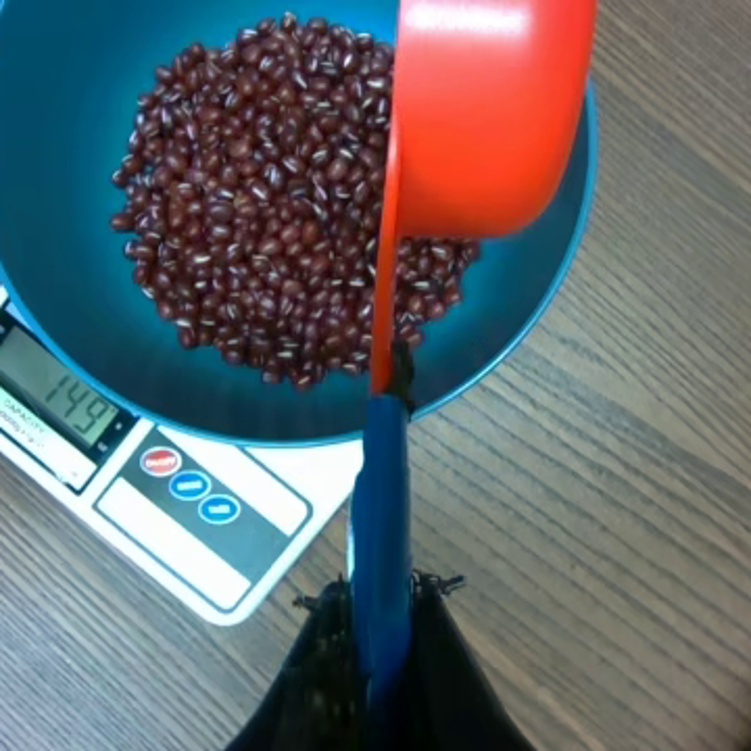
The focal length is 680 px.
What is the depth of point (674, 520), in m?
0.278
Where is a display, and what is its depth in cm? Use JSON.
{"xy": [21, 364], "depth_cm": 25.5}
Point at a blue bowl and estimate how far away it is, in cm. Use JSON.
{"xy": [74, 53], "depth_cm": 20.2}
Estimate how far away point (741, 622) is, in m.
0.277
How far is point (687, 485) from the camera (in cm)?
27.9
